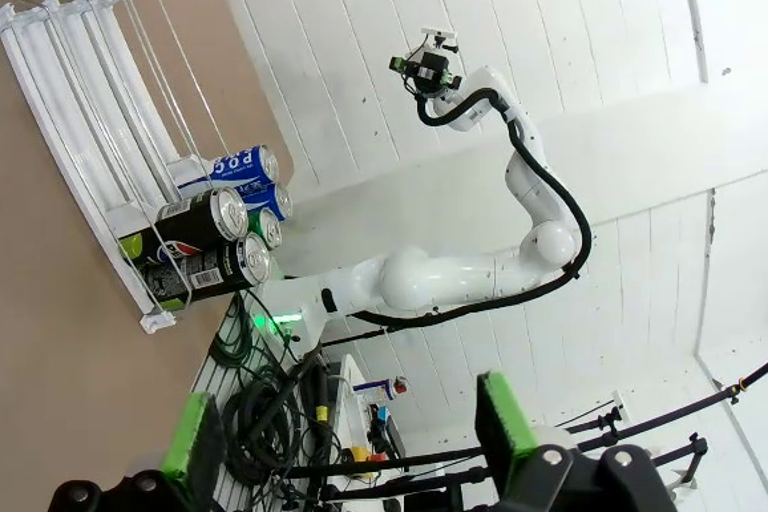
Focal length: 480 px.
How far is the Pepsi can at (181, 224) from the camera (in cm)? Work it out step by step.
Real span ≈ 5.4 cm
Opposite edges: (175, 203), (192, 255)
Span in pixels = sqrt((192 - 175)^2 + (255 - 203)^2) = 55 px
Depth = focal length * real span / span in pixels = 480 * 5.4 / 55 = 47.1 cm
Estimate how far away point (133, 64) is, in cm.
56.6
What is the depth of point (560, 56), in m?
1.78
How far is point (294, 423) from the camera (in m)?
1.06
